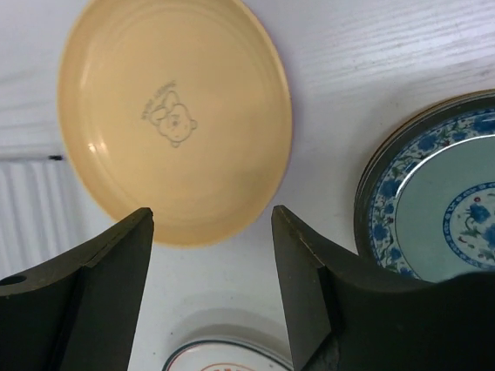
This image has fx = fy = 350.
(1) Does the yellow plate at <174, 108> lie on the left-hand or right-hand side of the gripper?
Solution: left
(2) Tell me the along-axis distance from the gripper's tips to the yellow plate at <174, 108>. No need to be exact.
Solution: 13 cm
